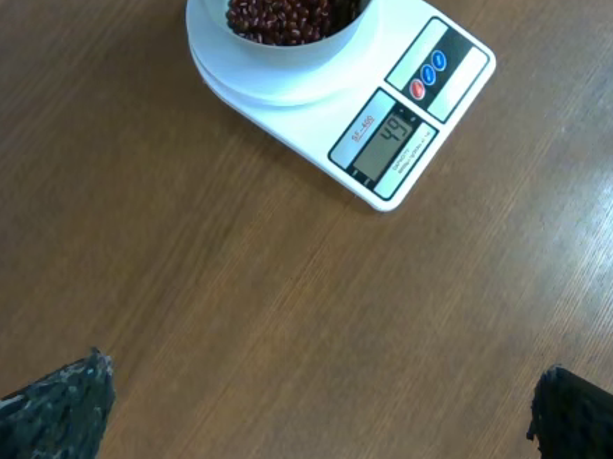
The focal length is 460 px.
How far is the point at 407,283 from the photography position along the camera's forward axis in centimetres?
32.5

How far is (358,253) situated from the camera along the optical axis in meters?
0.331

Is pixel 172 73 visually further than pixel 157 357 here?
Yes

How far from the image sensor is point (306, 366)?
319 millimetres

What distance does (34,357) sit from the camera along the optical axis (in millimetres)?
331

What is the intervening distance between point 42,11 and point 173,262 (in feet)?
0.804

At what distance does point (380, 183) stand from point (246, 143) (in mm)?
109

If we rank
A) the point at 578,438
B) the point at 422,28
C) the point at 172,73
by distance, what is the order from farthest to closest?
the point at 172,73, the point at 422,28, the point at 578,438

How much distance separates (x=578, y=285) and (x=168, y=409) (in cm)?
30.5

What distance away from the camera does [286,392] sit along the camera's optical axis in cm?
31.6

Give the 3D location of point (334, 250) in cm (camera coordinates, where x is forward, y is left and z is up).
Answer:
(33.3, -2.1, -1.5)

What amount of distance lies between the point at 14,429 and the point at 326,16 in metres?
0.304

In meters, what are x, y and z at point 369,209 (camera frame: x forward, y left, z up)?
(0.337, -0.047, 0.015)

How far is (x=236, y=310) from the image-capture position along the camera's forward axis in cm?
32.9

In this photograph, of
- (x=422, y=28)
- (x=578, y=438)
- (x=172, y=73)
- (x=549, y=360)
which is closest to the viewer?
(x=578, y=438)

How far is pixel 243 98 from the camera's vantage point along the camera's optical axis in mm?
325

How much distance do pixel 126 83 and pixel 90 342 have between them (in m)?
0.202

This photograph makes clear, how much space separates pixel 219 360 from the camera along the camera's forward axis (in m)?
0.323

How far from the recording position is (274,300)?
329mm

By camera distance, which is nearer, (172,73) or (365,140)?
(365,140)

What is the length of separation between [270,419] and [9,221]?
0.805ft

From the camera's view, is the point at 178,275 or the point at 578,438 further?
the point at 178,275

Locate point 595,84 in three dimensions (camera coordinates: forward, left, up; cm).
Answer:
(34.5, -23.0, 11.6)
